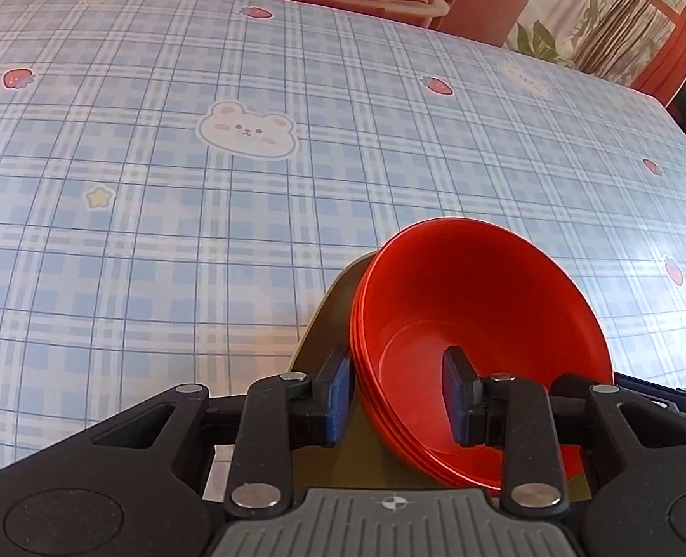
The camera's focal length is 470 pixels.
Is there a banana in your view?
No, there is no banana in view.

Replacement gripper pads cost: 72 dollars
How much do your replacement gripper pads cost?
72 dollars

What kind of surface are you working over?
I'm working over a surface with a light blue and white plaid covering decorated with cartoon pictures.

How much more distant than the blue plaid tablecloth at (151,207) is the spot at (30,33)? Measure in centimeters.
Around 4.3 centimetres.

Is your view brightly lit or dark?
Brightly lit

